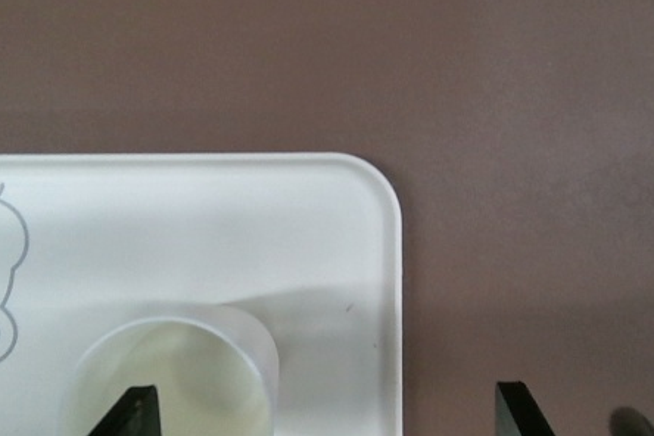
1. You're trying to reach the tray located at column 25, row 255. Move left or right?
Left for the tray located at column 25, row 255.
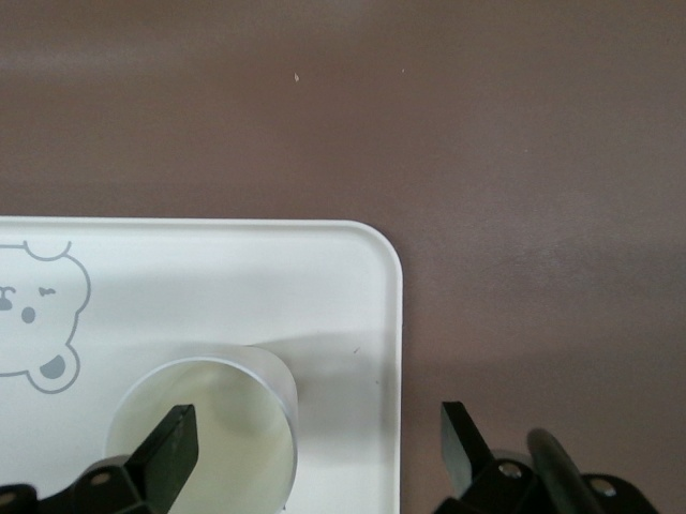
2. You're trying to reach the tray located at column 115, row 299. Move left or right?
Left for the tray located at column 115, row 299.
